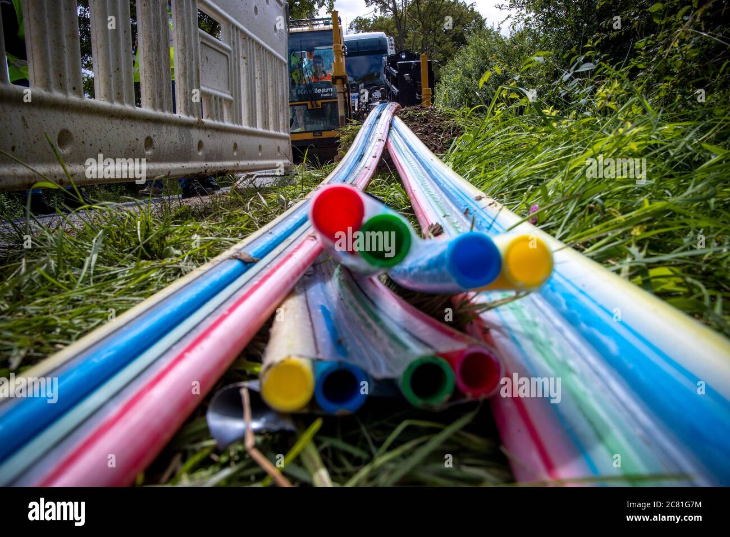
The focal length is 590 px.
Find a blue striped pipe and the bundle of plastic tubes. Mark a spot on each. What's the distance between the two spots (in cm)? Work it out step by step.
Blue striped pipe: at (450, 265), depth ≈ 23.6 cm
Bundle of plastic tubes: at (365, 349), depth ≈ 25.4 cm
Offset in the image plane ≈ 5.0 cm
Depth offset = 25.4 − 23.6 = 1.8 cm
Total distance = √(offset in the image plane² + depth offset²) = √(5.0² + 1.8²) = 5.3 cm
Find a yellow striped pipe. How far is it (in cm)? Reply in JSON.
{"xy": [289, 356], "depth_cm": 23.5}
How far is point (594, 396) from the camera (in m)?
0.24
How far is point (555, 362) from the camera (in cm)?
25.1
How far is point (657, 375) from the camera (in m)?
0.23
